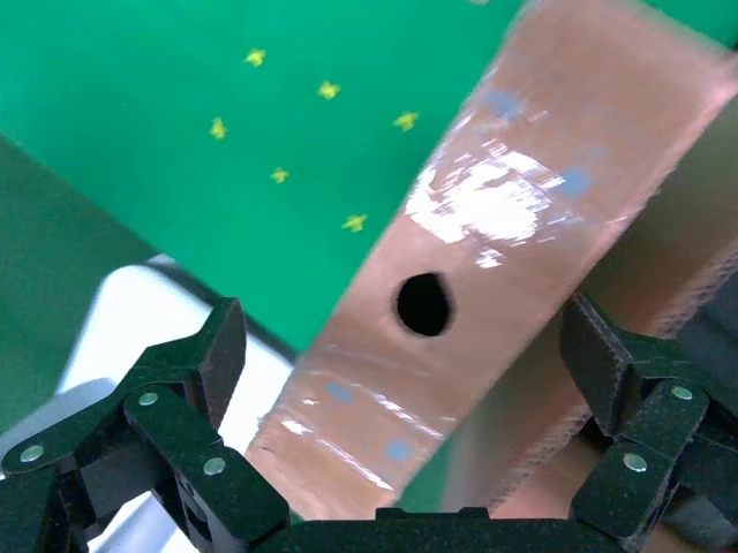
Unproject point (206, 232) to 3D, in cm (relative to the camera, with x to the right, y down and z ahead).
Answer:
(-13.3, -3.7, 41.5)

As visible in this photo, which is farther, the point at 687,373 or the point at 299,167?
the point at 299,167

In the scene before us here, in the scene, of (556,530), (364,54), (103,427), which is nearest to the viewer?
(556,530)

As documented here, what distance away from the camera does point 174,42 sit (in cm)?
37.1

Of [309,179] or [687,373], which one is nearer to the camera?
[687,373]

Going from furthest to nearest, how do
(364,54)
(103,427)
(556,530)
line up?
(364,54), (103,427), (556,530)

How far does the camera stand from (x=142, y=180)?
1.366ft

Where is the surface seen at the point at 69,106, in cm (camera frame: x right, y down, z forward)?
(-24.5, -13.9, 41.2)

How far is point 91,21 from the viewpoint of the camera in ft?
1.255

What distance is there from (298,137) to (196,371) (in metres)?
0.287

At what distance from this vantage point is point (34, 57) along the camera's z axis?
40.6 centimetres

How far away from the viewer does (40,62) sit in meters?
0.406

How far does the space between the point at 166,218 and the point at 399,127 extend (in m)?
0.211

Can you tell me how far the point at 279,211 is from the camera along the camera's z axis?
0.393 meters

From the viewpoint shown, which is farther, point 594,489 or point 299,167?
point 299,167

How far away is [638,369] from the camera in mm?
109

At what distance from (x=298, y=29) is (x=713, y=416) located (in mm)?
338

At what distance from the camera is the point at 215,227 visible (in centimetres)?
41.2

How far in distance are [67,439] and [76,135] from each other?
40.8 cm

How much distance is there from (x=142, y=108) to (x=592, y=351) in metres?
0.387

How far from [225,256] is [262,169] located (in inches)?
3.19

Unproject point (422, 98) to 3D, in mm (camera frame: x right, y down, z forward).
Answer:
(36, -120, 340)

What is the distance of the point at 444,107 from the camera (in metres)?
0.339
